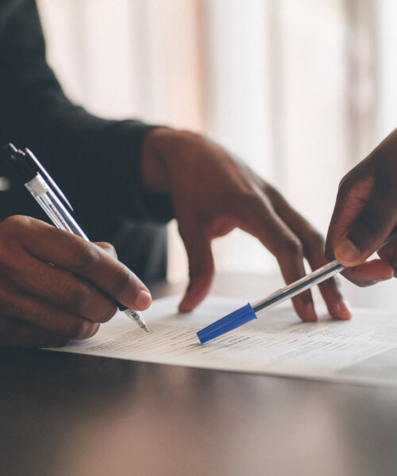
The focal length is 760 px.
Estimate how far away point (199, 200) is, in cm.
56.8
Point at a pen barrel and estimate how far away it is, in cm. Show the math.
Position in the image: (298, 286)
Opposite edges: (253, 309), (341, 264)
Apparent size = sqrt((341 - 253)^2 + (309 - 264)^2) = 99 px
Real size ≈ 5.8 cm
Distance = focal length * real size / apparent size = 760 * 5.8 / 99 = 44.5 cm
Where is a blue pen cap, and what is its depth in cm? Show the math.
Position in the image: (227, 324)
Opposite edges: (198, 338), (253, 310)
Apparent size = sqrt((253 - 198)^2 + (338 - 310)^2) = 62 px
Real size ≈ 3.5 cm
Distance = focal length * real size / apparent size = 760 * 3.5 / 62 = 42.9 cm
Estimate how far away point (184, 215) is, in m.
0.573
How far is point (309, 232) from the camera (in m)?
0.536
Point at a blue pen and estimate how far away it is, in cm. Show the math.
Position in the image: (267, 303)
Opposite edges: (198, 338), (341, 265)
Apparent size = sqrt((341 - 198)^2 + (338 - 265)^2) = 161 px
Real size ≈ 9.3 cm
Distance = focal length * real size / apparent size = 760 * 9.3 / 161 = 43.9 cm
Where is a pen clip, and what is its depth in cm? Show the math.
Position in the image: (48, 177)
Opposite edges: (25, 147), (72, 210)
Apparent size = sqrt((72 - 25)^2 + (210 - 147)^2) = 79 px
Real size ≈ 4.6 cm
Distance = focal length * real size / apparent size = 760 * 4.6 / 79 = 44.3 cm
